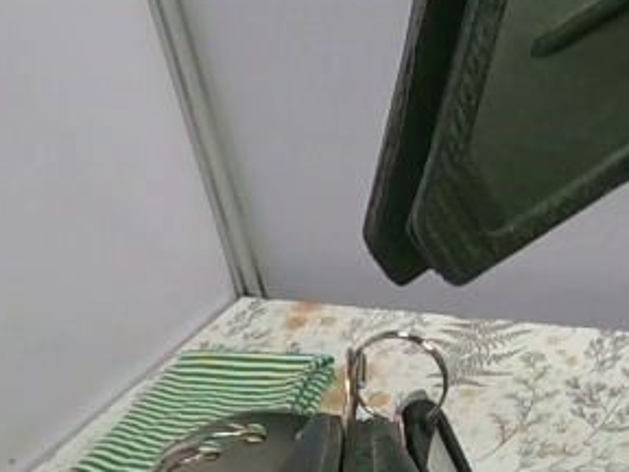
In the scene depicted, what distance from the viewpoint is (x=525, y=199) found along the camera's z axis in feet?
0.40

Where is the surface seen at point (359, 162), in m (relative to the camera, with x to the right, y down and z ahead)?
(0.048, -0.075, 0.906)

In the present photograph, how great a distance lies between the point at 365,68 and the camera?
33.66 inches

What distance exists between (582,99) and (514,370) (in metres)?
0.65

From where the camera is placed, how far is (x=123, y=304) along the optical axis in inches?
35.55

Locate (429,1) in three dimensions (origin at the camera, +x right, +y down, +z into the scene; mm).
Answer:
(21, -42, 156)

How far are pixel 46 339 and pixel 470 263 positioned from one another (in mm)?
762

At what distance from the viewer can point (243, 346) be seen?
90.1cm

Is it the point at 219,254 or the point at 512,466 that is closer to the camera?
the point at 512,466

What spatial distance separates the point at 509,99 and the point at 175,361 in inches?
30.80

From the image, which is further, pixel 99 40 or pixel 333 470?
pixel 99 40

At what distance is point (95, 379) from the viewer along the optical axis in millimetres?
874

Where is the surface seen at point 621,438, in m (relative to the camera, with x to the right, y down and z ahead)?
(0.234, 0.153, 0.621)

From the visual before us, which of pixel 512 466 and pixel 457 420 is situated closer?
pixel 512 466

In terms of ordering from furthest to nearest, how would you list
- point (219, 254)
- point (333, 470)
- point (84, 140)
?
point (219, 254) → point (84, 140) → point (333, 470)

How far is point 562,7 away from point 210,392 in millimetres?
712

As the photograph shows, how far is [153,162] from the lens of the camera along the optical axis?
93.6 cm

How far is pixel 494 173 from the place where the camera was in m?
0.12

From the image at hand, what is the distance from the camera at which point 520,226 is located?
0.12 m

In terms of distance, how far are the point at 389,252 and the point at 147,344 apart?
812 millimetres

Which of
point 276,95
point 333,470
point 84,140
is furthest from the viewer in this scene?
point 276,95

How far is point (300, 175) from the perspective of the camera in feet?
3.14

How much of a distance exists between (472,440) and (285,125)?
422 millimetres
